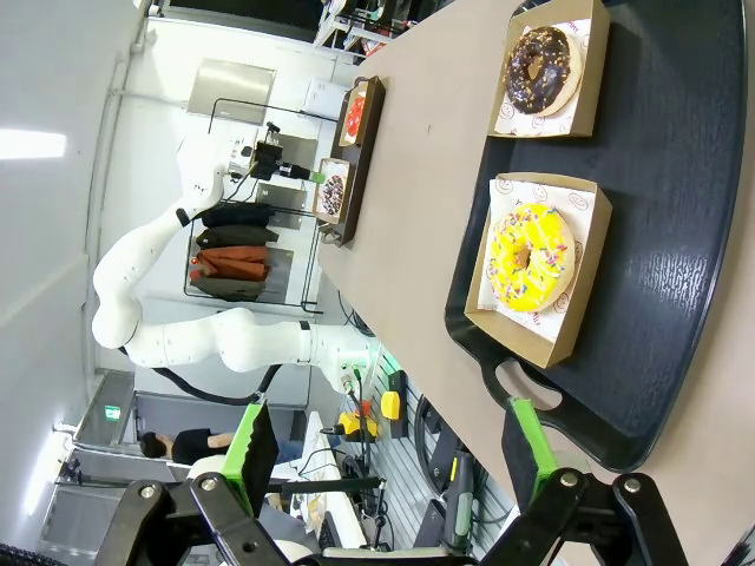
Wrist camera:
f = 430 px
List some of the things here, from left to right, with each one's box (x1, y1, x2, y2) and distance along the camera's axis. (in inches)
black clothes rack: [184, 98, 337, 314], 181.1 in
dark jacket: [191, 276, 265, 302], 162.8 in
dark jacket: [196, 225, 278, 250], 154.7 in
orange jacket: [197, 246, 270, 282], 159.2 in
dark jacket: [201, 203, 275, 228], 155.0 in
cardboard box: [311, 158, 354, 224], 35.7 in
black serving tray: [320, 77, 386, 246], 34.0 in
chocolate frosted donut: [321, 175, 344, 216], 38.6 in
cardboard box: [339, 81, 374, 146], 33.6 in
black serving tray: [446, 0, 747, 472], 9.7 in
cardboard box: [465, 173, 612, 368], 12.6 in
yellow frosted donut: [487, 204, 575, 312], 13.1 in
cardboard box: [488, 0, 610, 138], 11.2 in
chocolate frosted donut: [505, 27, 582, 116], 13.0 in

